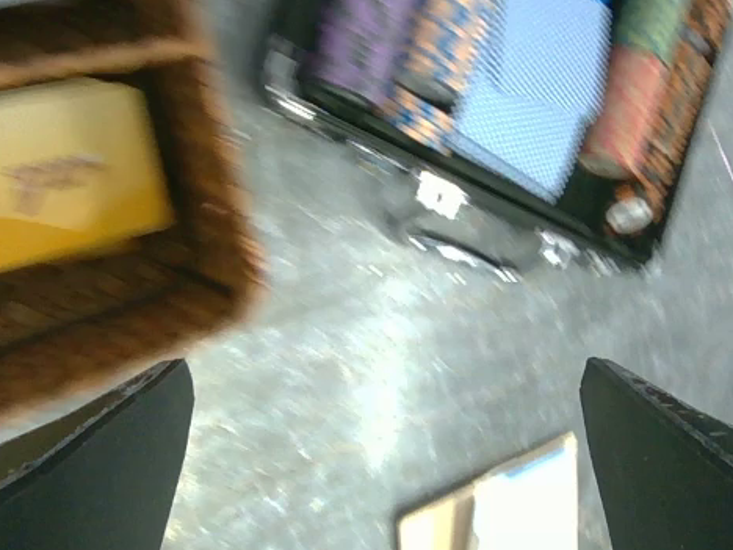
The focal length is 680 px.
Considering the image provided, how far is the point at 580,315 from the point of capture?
0.468m

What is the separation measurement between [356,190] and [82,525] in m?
0.270

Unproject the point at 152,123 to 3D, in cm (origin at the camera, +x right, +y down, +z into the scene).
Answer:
(-8.6, -6.1, 27.7)

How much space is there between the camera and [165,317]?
267 millimetres

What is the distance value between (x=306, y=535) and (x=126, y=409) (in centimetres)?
28.3

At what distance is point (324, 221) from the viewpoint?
0.345 meters

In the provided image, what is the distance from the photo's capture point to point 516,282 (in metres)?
0.427

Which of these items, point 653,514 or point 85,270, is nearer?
point 653,514

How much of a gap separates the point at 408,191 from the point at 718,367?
0.383 m

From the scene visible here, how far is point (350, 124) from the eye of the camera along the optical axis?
0.991 ft

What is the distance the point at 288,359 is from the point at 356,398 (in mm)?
50

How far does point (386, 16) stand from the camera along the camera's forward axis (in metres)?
0.292

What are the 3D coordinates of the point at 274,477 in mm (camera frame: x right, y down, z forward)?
(-47, 105, 352)

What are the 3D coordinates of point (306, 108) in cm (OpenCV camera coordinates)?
(-2.5, -7.0, 28.9)

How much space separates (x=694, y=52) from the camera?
1.393 ft

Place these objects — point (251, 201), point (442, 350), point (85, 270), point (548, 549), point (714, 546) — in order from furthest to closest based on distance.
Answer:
point (548, 549) → point (442, 350) → point (251, 201) → point (85, 270) → point (714, 546)

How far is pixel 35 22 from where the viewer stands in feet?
0.855

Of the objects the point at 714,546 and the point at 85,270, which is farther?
the point at 85,270

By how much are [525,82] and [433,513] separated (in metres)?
0.259

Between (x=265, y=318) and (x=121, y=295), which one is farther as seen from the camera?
(x=265, y=318)

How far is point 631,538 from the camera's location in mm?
116

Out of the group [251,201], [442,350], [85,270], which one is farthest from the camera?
[442,350]

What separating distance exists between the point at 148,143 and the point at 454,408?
0.795 feet
